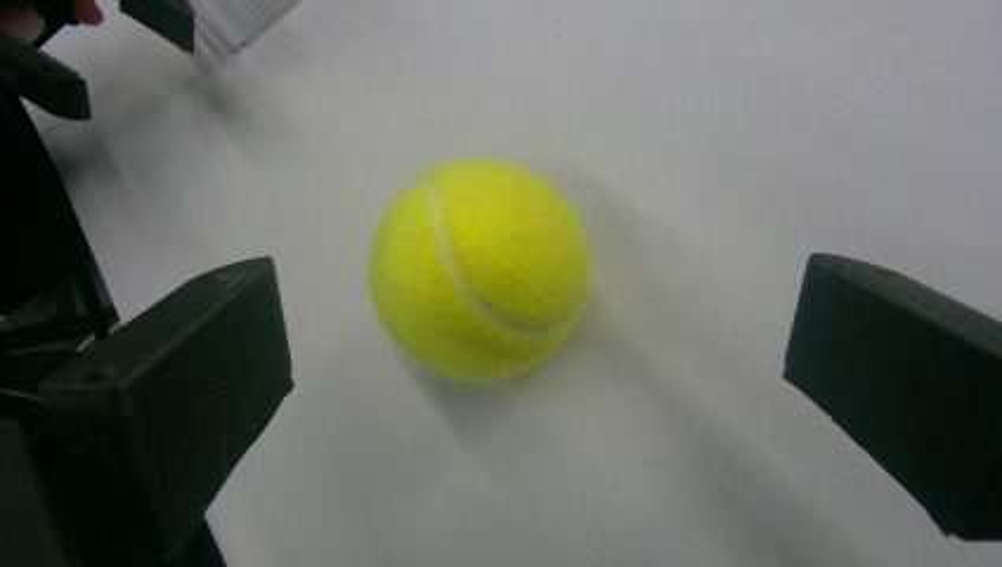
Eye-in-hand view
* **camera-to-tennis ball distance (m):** 0.128
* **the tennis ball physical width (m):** 0.061
